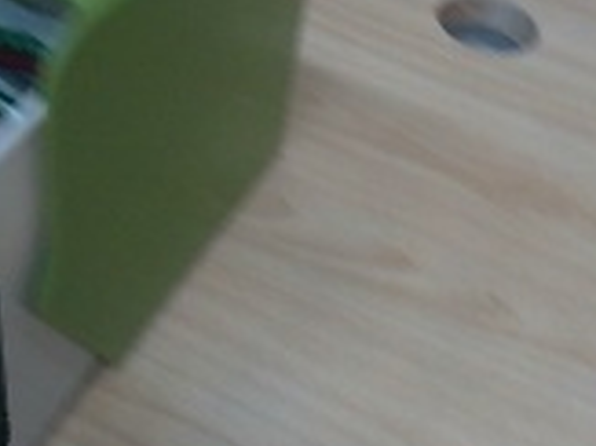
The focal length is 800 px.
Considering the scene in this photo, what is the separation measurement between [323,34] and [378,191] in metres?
0.10

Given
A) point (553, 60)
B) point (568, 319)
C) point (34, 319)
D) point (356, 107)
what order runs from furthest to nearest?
point (553, 60), point (356, 107), point (568, 319), point (34, 319)

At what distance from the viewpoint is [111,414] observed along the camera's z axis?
0.23m

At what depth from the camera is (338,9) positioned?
1.320 feet

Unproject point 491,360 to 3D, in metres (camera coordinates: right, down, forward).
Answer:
(0.065, 0.046, 0.269)

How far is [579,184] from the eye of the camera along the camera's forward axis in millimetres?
336

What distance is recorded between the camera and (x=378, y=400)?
0.827ft

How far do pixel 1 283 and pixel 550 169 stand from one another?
24.5 cm

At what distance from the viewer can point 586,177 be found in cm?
34.0

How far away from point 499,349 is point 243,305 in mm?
88

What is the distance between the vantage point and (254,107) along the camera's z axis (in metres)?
0.27

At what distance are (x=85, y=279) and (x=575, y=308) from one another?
0.592ft

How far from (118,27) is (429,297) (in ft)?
0.53

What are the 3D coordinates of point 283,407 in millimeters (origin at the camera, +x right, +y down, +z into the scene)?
(-5, 58, 245)

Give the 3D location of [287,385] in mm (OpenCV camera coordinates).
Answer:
(-4, 52, 251)

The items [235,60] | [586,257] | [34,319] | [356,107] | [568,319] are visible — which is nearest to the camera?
[34,319]

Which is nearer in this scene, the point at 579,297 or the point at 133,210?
the point at 133,210

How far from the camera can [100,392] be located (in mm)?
239

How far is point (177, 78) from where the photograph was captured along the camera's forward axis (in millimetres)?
200

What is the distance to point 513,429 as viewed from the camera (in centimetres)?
25.2

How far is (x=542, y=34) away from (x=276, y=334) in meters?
0.23

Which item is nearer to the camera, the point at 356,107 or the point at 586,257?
the point at 586,257

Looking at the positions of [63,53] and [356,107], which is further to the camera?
[356,107]
